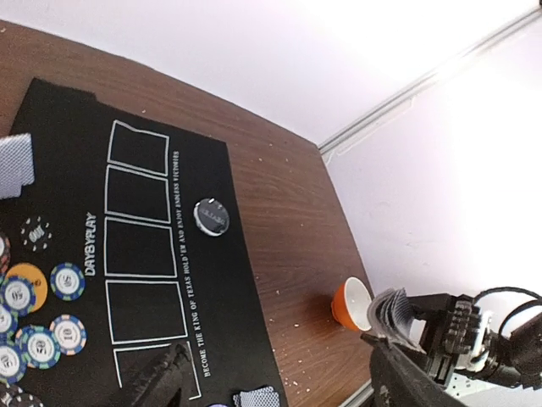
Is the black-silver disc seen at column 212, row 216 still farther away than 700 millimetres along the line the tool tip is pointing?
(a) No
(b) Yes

(a) No

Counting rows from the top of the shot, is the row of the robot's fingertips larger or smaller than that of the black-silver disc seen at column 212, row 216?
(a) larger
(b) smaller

(a) larger

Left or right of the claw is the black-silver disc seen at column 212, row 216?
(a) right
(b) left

(b) left

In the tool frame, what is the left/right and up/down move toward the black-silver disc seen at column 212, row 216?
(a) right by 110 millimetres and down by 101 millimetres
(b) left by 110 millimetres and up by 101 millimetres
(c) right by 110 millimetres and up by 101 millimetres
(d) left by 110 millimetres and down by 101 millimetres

(d) left by 110 millimetres and down by 101 millimetres

